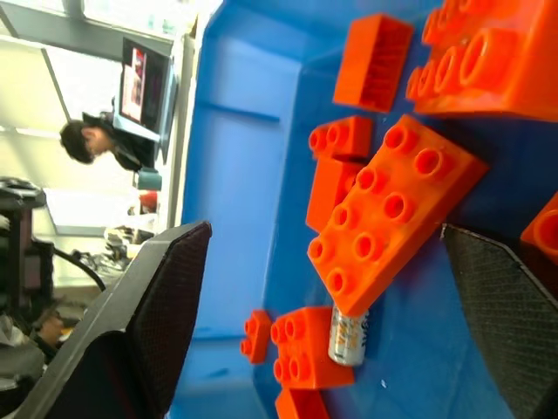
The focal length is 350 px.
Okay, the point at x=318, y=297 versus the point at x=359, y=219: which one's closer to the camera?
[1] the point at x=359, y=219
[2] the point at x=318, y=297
1
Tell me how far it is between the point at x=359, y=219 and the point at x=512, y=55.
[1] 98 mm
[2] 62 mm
2
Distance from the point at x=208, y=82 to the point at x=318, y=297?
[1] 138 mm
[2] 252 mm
1
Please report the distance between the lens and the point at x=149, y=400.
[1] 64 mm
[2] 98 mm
1
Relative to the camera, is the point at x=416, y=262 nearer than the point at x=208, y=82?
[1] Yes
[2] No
1
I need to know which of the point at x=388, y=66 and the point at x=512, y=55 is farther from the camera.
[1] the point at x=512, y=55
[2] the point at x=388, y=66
2
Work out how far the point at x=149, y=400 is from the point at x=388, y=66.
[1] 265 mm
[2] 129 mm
2
